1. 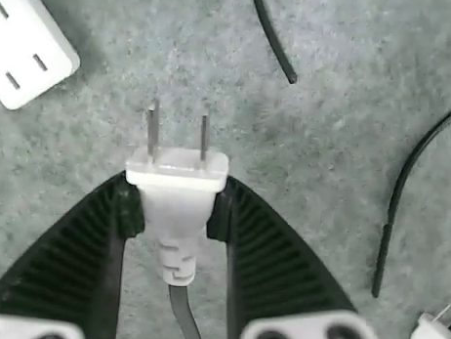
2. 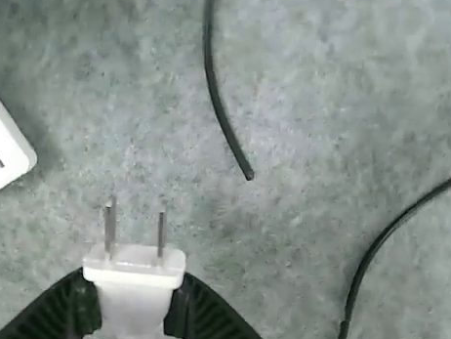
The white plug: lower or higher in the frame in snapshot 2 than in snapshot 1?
lower
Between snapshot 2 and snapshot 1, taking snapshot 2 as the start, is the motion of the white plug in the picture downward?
no
